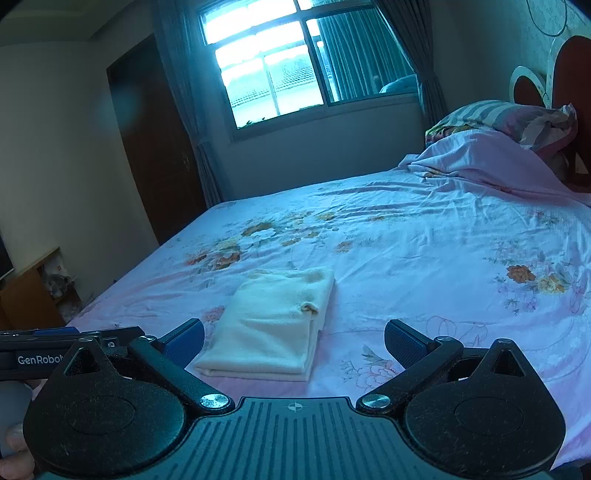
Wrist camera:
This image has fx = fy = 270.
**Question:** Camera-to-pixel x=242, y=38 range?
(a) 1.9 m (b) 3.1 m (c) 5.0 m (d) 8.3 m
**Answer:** a

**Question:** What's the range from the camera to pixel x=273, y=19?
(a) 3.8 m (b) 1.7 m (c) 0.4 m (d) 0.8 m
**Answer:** b

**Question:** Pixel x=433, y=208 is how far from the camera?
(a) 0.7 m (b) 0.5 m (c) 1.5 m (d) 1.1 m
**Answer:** a

